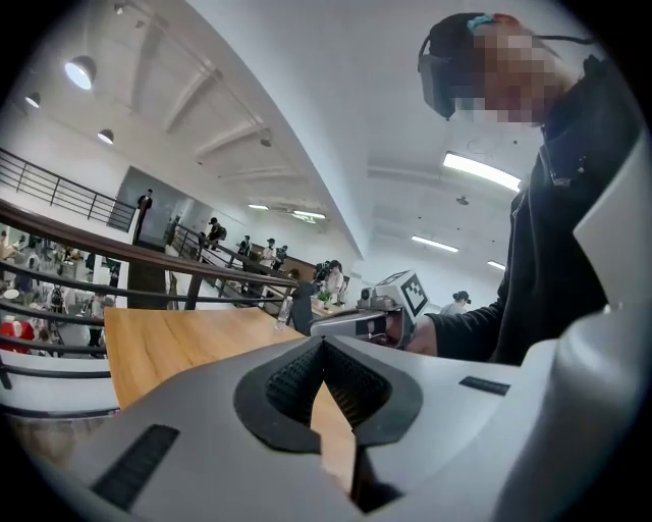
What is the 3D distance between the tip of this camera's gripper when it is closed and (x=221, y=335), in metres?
0.645

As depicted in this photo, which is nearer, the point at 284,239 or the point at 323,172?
the point at 323,172

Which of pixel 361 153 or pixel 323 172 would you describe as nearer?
pixel 323 172

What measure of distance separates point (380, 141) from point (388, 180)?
0.880 meters

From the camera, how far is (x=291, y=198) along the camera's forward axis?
183.07 inches

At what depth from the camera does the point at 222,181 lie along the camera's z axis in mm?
4565

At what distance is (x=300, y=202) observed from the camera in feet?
15.144

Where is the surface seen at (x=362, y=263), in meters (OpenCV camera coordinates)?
(1.154, -0.028, 4.616)

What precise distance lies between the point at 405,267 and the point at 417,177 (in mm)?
2612

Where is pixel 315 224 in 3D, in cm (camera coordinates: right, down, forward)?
(-30.6, -137.1, 522.5)

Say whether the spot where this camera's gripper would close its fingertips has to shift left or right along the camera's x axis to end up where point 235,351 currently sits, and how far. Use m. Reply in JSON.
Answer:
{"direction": "left", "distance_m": 0.340}

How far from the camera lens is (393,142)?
1837 mm

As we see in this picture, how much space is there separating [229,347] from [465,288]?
211.43 inches

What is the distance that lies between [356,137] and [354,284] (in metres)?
3.729

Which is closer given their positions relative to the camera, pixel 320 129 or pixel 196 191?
pixel 320 129

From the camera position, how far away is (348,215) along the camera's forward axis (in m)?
2.299

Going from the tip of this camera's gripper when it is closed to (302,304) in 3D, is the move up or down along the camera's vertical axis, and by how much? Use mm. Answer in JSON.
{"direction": "down", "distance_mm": 315}

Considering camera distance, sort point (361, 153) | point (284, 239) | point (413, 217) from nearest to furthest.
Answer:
point (361, 153) → point (413, 217) → point (284, 239)

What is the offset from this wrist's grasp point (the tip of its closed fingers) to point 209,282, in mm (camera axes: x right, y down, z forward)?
(-2290, 313, 2548)

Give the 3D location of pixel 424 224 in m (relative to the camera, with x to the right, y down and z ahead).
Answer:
(2.531, -1.006, 3.451)

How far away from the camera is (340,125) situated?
4.513ft

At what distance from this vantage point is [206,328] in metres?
0.518

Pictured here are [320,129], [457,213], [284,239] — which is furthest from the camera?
[284,239]

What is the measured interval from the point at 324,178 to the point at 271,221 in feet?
14.868

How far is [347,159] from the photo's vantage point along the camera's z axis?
174.5 cm

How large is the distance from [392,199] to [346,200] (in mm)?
1657

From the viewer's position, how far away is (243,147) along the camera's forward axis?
2946 millimetres
